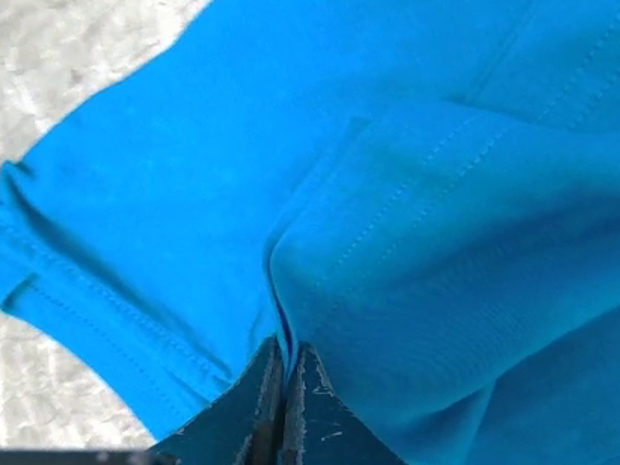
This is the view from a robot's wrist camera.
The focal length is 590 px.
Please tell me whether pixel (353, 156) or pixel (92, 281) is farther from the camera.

Pixel (92, 281)

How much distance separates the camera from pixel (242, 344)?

6.6 inches

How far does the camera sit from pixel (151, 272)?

6.7 inches

